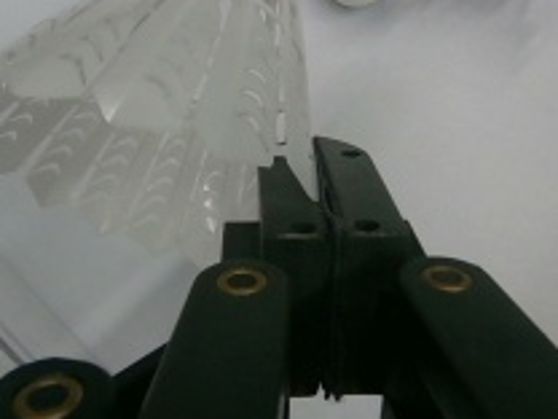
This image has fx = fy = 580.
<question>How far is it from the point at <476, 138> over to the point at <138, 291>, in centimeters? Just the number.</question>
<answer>13.1</answer>
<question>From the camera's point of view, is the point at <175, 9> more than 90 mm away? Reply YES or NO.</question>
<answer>YES</answer>
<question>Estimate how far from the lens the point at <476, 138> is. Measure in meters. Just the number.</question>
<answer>0.213</answer>
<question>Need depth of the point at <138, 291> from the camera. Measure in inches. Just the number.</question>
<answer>7.2</answer>
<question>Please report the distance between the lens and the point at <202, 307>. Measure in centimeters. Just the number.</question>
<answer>7.4</answer>
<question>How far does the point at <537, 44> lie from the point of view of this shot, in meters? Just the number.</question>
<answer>0.224</answer>
